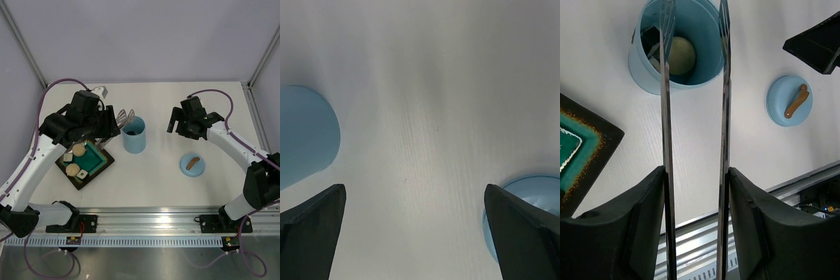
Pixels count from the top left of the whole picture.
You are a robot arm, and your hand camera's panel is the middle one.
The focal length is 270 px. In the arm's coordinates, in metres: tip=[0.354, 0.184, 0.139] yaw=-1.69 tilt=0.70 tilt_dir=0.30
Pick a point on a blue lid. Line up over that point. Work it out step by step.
Blue lid: pixel (552, 194)
Where the gripper would land: (457, 147)
Error right in the image: about 0.087 m
Error up in the image: about -0.034 m
Image right, in the arm's axes = (cos(yaw), sin(yaw)) = (cos(-1.69), sin(-1.69)) = (-0.119, -0.993)
Image up, in the arm's axes = (-sin(yaw), cos(yaw)) = (0.993, -0.119)
Move = error right * image right + error up * image up = 0.087 * (-0.119, -0.993) + (-0.034) * (0.993, -0.119) = (-0.044, -0.082) m
Goal = tip + move = (0.354, 0.184) + (-0.044, -0.082) = (0.310, 0.102) m
Length of the move = sqrt((-0.044)^2 + (-0.082)^2) = 0.093 m
Lined up already (within 0.02 m)? 0.093 >= 0.02, so no
